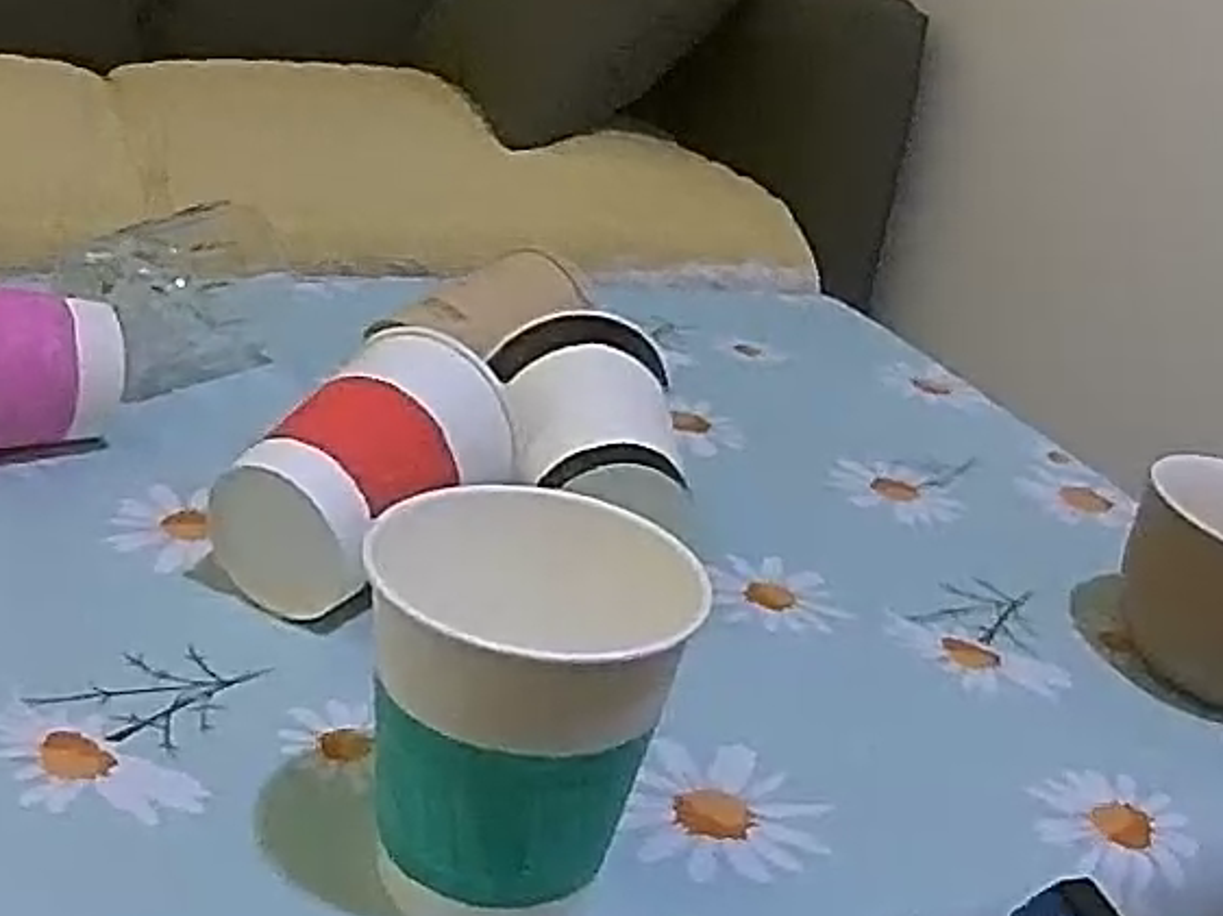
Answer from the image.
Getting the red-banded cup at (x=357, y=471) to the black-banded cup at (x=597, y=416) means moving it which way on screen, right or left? Right
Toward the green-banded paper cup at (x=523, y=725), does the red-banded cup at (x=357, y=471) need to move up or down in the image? Down
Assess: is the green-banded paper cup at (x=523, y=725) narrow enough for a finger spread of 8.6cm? Yes
